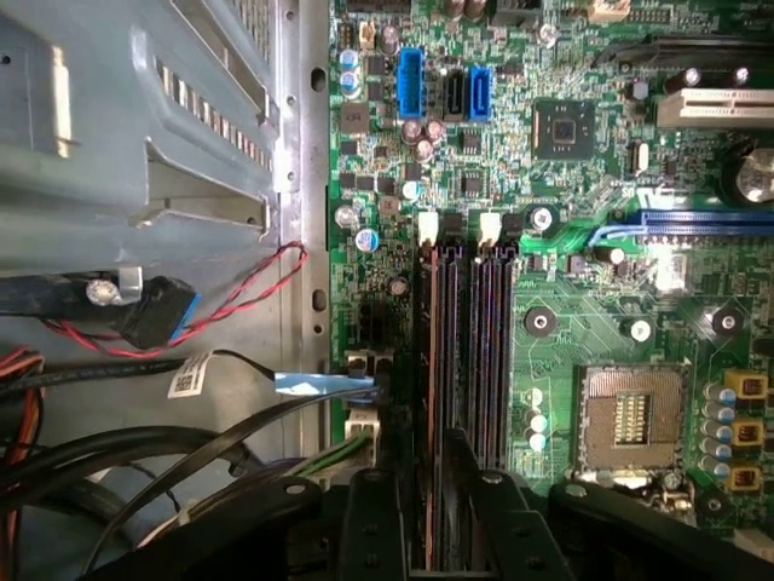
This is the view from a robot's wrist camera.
object width the empty CPU socket near (629, 418) - 1.6 inches.
less depth (the white slot latches near (427, 226) vs the empty CPU socket near (629, 418)) - The white slot latches.
